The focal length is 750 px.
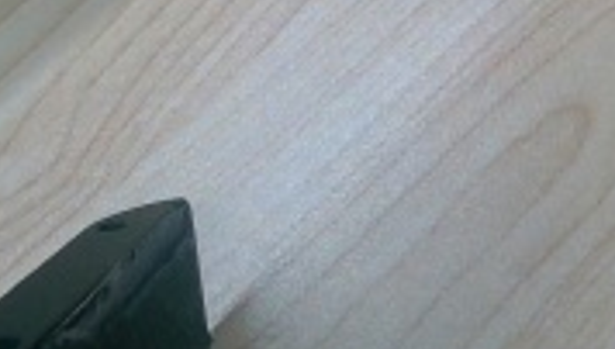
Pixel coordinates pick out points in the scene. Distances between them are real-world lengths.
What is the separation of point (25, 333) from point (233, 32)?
7.4cm

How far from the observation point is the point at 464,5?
0.415ft

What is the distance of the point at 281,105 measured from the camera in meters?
0.121

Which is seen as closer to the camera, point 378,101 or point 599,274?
point 599,274

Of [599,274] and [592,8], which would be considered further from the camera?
[592,8]

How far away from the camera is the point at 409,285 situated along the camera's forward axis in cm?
10.2

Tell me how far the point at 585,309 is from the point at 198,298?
0.167 feet

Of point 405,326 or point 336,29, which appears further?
point 336,29

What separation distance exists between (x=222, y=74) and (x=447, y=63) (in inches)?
1.41

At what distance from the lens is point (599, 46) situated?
11.8 cm

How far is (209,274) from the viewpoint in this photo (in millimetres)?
108

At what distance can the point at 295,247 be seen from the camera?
0.108m

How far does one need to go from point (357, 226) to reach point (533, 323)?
0.029 m

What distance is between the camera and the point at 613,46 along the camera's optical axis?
11.8 cm

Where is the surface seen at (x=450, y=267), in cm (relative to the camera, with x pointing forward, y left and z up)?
(10.2, -2.0, -1.3)

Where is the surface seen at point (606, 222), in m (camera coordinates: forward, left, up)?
(0.102, -0.043, -0.007)

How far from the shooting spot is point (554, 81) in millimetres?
116

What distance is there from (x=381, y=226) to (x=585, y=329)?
0.032m

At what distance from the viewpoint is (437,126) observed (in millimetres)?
115

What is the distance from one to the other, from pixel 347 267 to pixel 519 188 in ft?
0.092

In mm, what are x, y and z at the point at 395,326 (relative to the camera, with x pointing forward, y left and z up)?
(99, -12, -21)
